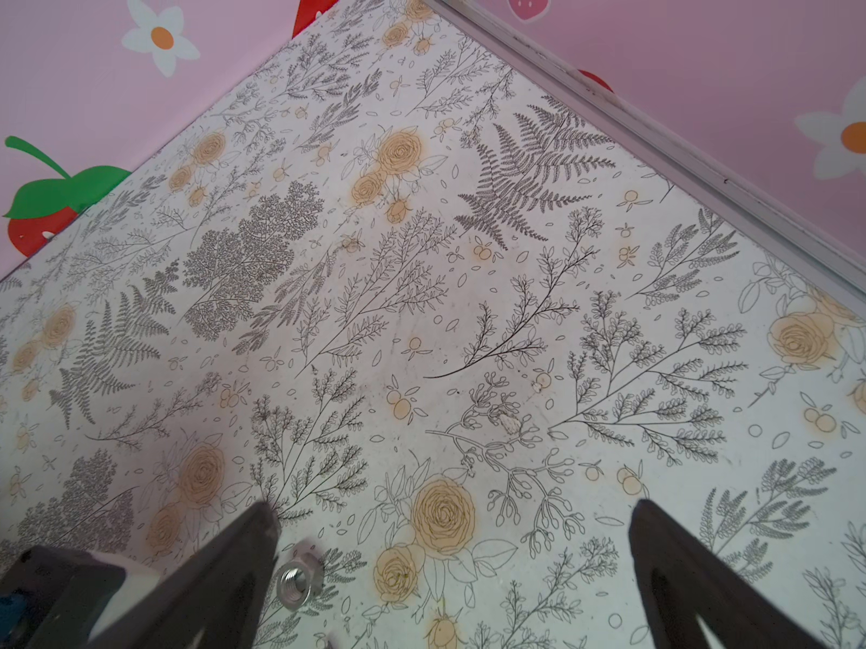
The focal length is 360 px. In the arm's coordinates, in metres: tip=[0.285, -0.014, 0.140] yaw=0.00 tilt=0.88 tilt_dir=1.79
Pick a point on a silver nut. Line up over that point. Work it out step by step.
Silver nut: pixel (298, 577)
Going straight down, the gripper lands at: (509, 500)
Error right in the picture ≈ -0.131 m
Error up in the picture ≈ -0.043 m
Picture right, in the arm's axes = (cos(yaw), sin(yaw)) = (cos(0.00), sin(0.00)) = (1.000, 0.000)
Picture up, in the arm's axes = (-sin(yaw), cos(yaw)) = (0.000, 1.000)
Move = error right * picture right + error up * picture up = -0.131 * (1.000, 0.000) + (-0.043) * (0.000, 1.000) = (-0.131, -0.043) m
Target = tip + move = (0.285, -0.014) + (-0.131, -0.043) = (0.154, -0.057) m
Distance to move = sqrt((-0.131)^2 + (-0.043)^2) = 0.138 m
Lined up already (within 0.02 m)? 0.138 >= 0.02, so no
